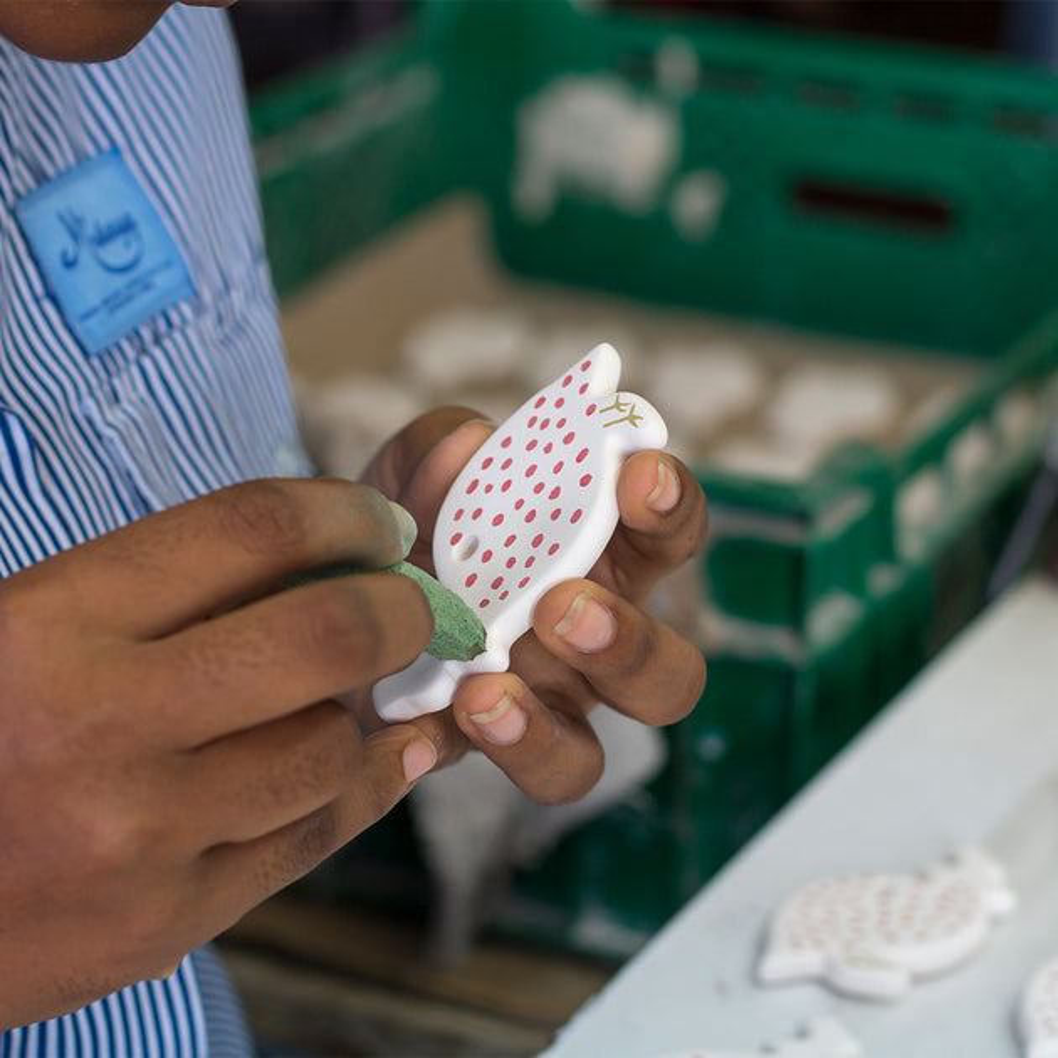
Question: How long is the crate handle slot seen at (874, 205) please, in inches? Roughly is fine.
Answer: ~4 in

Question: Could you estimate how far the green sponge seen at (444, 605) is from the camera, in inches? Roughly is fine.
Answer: ~19 in

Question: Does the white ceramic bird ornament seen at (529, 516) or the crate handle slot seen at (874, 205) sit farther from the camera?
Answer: the crate handle slot

